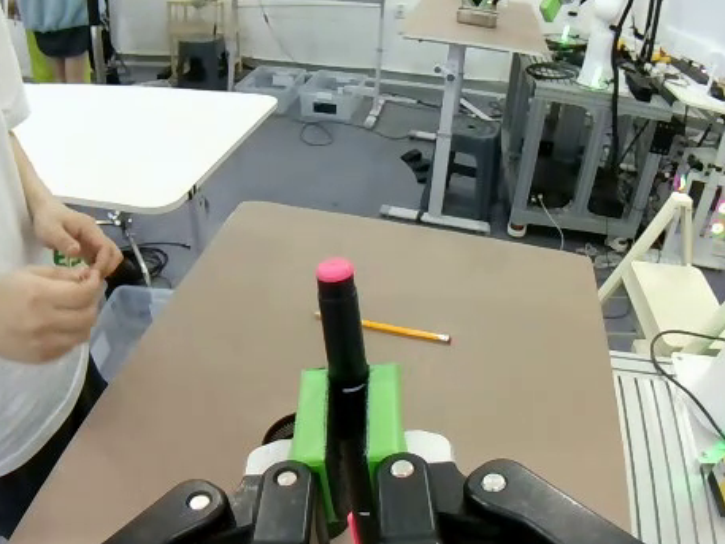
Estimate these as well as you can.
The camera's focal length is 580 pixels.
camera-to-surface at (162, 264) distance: 2.31 m.
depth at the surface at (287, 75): 3.99 m.
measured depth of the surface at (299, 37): 4.19 m.
